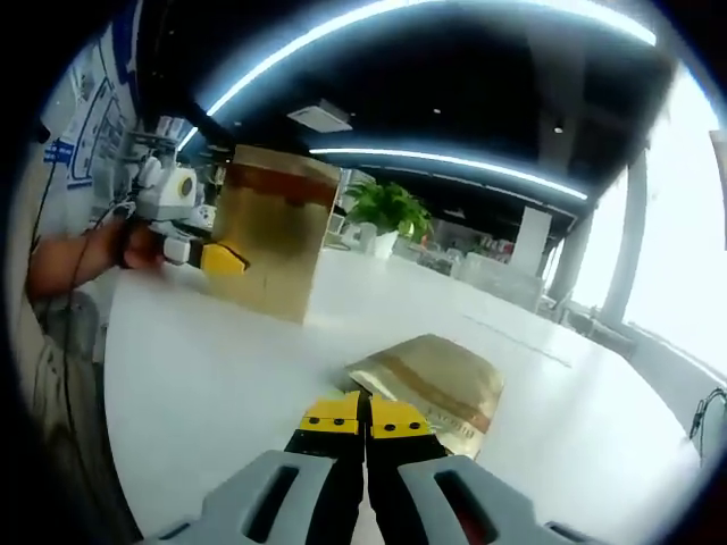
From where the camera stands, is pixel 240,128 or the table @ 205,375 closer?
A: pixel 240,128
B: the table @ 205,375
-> B
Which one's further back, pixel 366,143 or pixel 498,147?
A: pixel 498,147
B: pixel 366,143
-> B
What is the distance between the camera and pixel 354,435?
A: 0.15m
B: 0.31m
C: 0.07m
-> C
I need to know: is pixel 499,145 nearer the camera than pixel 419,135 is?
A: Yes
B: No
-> A
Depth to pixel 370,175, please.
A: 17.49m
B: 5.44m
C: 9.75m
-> B
